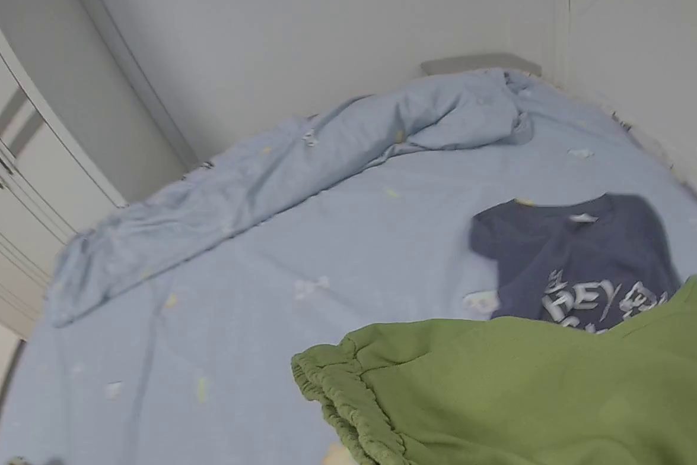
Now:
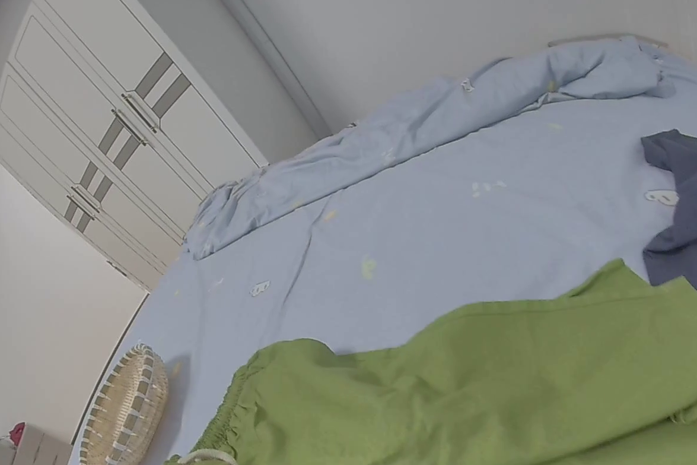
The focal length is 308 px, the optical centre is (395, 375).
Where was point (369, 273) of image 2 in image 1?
[203, 394]
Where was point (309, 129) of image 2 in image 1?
[174, 156]
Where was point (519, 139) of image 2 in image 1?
[354, 212]
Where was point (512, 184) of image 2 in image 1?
[334, 283]
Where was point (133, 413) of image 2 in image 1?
out of view
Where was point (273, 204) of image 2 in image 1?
[122, 273]
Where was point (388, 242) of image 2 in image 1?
[219, 353]
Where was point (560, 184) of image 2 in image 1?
[379, 287]
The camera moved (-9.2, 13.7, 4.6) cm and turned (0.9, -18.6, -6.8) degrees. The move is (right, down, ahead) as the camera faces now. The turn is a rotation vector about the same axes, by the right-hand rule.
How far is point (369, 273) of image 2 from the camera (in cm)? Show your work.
Same point in image 1: (203, 394)
Lens distortion: too large to triangulate
Estimated depth ≈ 37.8 cm
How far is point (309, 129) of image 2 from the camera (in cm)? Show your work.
Same point in image 1: (174, 156)
Lens distortion: too large to triangulate
Estimated depth ≈ 128.5 cm
